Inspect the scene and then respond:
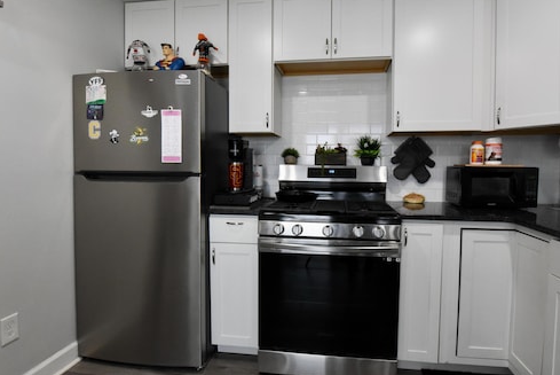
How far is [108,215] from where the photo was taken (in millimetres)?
1894

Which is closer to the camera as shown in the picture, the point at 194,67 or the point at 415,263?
the point at 415,263

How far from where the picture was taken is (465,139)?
2.11 meters

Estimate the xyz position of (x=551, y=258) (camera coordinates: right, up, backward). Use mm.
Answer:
(1234, -322, -1235)

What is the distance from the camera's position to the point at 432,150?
2.14 metres

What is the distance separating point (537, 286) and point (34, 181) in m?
2.68

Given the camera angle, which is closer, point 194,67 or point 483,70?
point 483,70

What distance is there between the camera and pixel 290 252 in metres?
1.71

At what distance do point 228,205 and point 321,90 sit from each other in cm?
117

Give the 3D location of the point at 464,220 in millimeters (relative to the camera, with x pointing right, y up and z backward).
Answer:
(1040, -185, -1570)

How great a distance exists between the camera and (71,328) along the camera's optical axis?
199 cm

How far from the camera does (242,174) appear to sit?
6.88ft

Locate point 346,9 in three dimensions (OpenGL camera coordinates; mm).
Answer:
(455, 1198, -1930)

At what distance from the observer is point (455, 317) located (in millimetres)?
1634

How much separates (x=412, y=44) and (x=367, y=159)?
835 mm

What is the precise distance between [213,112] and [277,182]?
769 millimetres

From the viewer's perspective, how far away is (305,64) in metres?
2.15

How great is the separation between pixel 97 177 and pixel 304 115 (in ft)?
4.83

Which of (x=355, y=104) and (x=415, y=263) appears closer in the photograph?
(x=415, y=263)

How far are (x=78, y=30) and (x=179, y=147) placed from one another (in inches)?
40.8

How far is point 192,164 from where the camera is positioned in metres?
1.77
